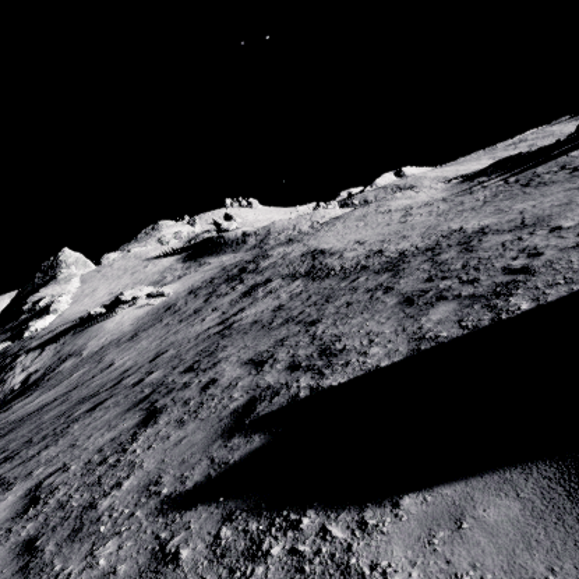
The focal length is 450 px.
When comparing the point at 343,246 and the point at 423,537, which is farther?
the point at 343,246

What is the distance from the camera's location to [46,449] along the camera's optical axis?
28.0 feet

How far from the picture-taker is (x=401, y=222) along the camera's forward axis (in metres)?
29.0

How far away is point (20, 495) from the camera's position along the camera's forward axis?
6.47 meters

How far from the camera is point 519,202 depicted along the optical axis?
19.1 meters

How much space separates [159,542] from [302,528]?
1406mm

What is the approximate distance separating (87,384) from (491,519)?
16.5m

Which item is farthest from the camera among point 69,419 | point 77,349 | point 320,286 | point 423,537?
point 77,349

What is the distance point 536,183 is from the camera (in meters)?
24.2

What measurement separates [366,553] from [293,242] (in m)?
36.4

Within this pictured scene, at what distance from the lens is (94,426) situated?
8.85 meters

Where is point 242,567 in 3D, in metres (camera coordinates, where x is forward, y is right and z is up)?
(3.15, -0.34, -1.94)

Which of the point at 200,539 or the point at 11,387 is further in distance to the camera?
the point at 11,387

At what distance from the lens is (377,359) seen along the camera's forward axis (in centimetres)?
616

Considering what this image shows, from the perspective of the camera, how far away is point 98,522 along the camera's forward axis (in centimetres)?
469

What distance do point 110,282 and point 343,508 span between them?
6944 centimetres

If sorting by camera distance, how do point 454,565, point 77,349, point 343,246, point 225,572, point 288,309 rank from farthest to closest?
point 77,349
point 343,246
point 288,309
point 225,572
point 454,565

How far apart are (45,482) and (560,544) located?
679 centimetres

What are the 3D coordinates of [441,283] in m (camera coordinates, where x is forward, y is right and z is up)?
(9.04, 3.03, 0.11)

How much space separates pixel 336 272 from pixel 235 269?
1780 cm

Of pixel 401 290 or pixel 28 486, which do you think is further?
pixel 401 290

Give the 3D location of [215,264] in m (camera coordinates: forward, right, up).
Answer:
(55.92, -9.40, 3.17)

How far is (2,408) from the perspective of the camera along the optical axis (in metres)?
22.7
